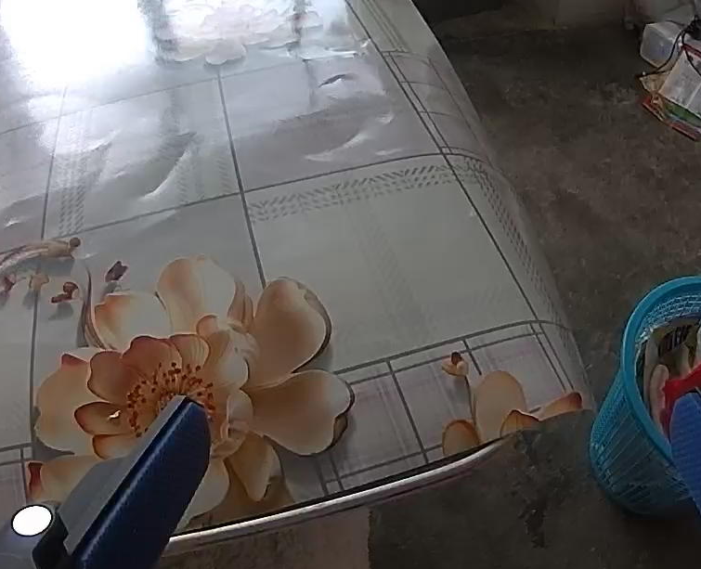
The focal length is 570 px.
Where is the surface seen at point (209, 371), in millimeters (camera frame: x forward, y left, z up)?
(194, 50, -31)

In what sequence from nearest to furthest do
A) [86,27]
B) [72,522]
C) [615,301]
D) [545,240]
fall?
1. [72,522]
2. [86,27]
3. [615,301]
4. [545,240]

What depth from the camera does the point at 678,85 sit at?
1.06m

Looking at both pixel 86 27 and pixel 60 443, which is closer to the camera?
pixel 60 443

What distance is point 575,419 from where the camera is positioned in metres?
0.68

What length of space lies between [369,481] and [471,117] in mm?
219

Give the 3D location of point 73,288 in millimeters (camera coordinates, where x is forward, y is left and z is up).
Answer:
(218, 115, -3)

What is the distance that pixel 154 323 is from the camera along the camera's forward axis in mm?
207

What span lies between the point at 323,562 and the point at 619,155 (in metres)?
0.98

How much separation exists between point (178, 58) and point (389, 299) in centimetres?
21.7

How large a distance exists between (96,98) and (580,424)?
644mm

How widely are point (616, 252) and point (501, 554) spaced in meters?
0.51

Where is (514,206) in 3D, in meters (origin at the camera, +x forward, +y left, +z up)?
(0.266, -0.079, 0.037)

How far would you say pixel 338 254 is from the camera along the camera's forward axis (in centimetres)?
22.8

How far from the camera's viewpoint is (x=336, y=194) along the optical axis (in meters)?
0.25

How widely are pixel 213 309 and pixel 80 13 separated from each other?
31.4cm

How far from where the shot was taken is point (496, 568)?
0.57 m

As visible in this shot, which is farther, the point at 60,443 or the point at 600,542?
the point at 600,542

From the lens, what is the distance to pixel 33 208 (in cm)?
24.8

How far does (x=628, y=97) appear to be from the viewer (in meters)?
1.11

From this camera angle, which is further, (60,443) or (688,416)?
(60,443)

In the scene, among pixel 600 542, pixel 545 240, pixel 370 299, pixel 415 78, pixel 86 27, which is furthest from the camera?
pixel 545 240

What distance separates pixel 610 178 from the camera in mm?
944
